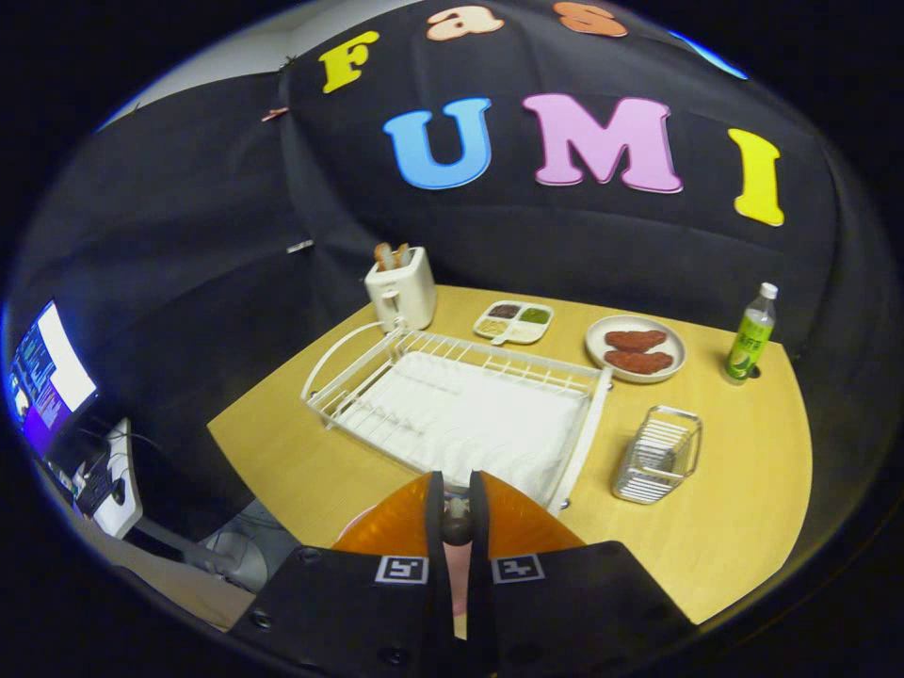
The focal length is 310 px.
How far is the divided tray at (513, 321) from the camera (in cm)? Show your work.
True span ≈ 16.2 cm
Edge pixels: (476, 322), (550, 322)
Apparent span = 550 - 476 = 74 px
Distance = focal length × true span / apparent span = 310 × 16.2 / 74 = 67.9 cm
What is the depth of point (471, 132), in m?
0.588
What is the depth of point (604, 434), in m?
0.386
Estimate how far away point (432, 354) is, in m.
0.611
